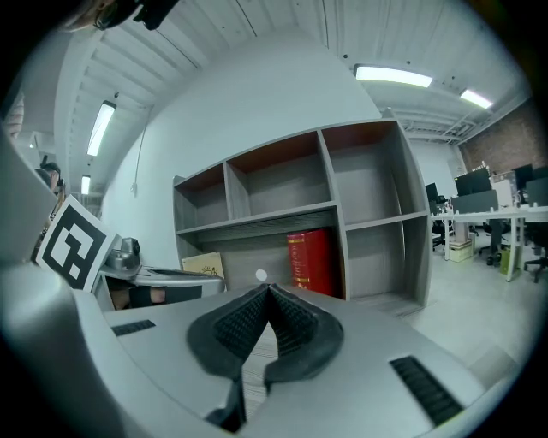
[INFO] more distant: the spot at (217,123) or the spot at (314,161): The spot at (217,123).
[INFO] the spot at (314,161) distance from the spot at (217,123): 569 mm.
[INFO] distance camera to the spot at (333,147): 386 mm.
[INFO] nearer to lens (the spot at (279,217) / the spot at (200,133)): The spot at (279,217).
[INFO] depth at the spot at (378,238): 362 mm.
